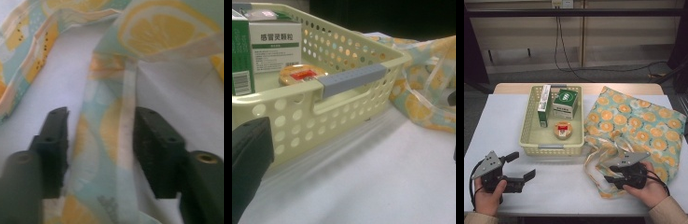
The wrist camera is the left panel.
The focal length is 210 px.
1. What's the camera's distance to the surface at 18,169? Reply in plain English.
Somewhere near 0.063 m.
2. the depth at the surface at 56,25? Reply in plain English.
It's 0.164 m away.
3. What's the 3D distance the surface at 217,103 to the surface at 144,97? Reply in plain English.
Just about 0.046 m.
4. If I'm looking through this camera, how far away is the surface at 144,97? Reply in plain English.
Close to 0.140 m.
